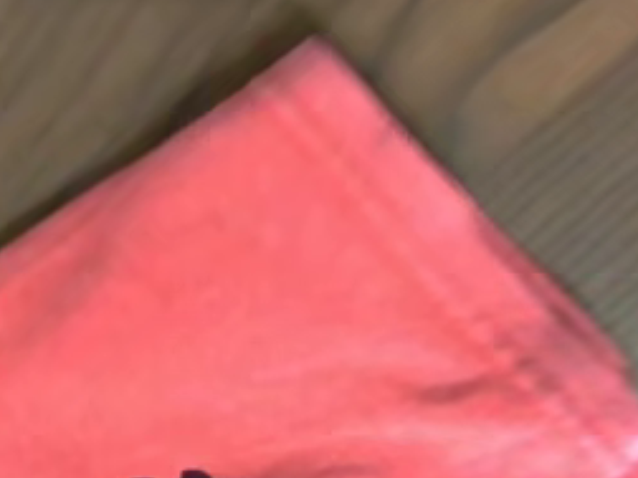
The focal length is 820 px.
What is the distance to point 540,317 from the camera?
0.709 ft

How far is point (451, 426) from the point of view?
0.715ft

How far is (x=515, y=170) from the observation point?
0.21 meters

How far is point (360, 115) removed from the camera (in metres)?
0.21

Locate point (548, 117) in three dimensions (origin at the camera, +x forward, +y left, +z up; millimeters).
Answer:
(211, -54, 29)

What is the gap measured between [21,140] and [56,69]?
20mm

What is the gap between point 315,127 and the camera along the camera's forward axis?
0.21 m

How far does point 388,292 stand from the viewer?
21.3 centimetres

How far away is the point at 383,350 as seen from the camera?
0.21 metres

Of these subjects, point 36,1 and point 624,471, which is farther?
point 624,471

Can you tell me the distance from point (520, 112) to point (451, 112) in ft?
0.05

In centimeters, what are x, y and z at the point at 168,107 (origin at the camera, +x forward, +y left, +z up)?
(20.5, 3.8, 3.3)

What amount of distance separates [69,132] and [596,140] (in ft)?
0.42

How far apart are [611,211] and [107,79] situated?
12.7 cm

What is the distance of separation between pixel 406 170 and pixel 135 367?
0.280ft

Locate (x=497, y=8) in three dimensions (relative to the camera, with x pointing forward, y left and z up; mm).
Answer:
(207, -41, 55)

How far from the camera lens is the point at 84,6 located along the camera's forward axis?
201 mm

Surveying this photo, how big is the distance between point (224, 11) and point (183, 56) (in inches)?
0.59

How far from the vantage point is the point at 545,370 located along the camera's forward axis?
8.57 inches
